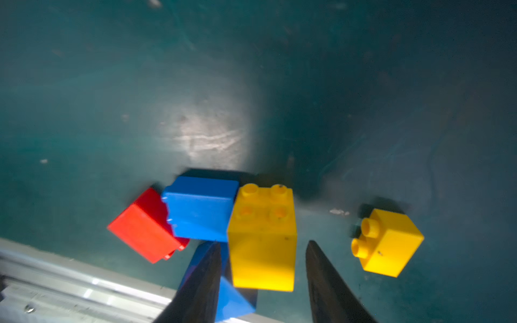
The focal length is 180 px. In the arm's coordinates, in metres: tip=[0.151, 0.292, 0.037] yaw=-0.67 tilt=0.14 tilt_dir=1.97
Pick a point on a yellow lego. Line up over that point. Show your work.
Yellow lego: pixel (264, 218)
Spot straight below the gripper: (257, 254)
Error right in the image ≈ 0.003 m
Error up in the image ≈ 0.022 m
Image right, in the arm's axes = (cos(yaw), sin(yaw)) = (cos(-0.67), sin(-0.67)) = (0.784, -0.621)
Image up, in the arm's axes = (-sin(yaw), cos(yaw)) = (0.621, 0.784)
Move = error right × image right + error up × image up = 0.003 × (0.784, -0.621) + 0.022 × (0.621, 0.784) = (0.016, 0.015) m
Goal = tip + move = (0.151, 0.292) + (0.016, 0.015) = (0.167, 0.307) m
Length of the move = √(0.016² + 0.015²) = 0.022 m
Lined up already (within 0.02 m)? 0.022 ≥ 0.02, so no
